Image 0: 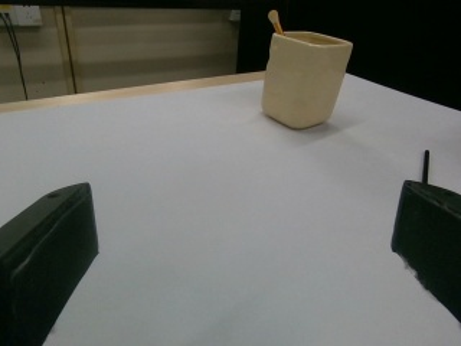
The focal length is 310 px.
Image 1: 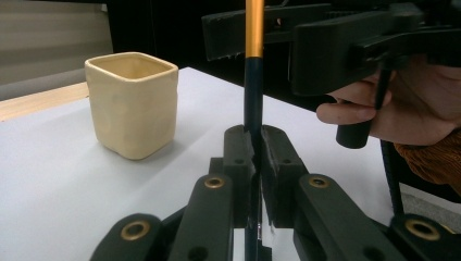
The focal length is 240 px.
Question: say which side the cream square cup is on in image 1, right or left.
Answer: Left

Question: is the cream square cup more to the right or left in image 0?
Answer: Right

